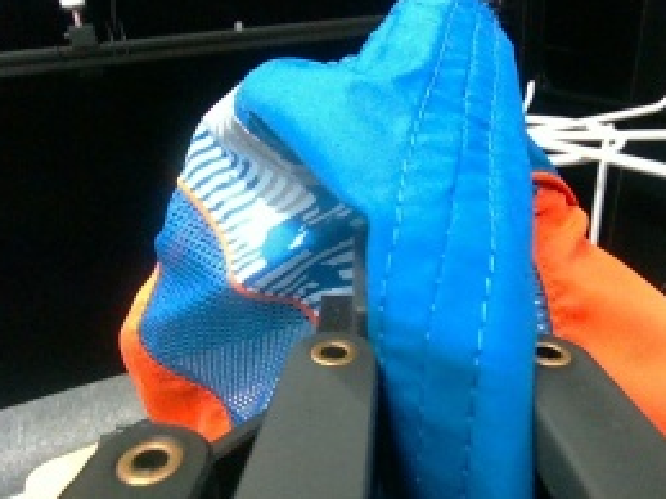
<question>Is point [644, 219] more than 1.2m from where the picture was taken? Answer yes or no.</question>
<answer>yes</answer>
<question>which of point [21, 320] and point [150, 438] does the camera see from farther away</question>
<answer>point [21, 320]</answer>
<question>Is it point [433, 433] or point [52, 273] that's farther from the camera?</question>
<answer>point [52, 273]</answer>
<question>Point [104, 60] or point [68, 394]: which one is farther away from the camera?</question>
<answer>point [68, 394]</answer>
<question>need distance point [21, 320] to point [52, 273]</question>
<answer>0.16m</answer>
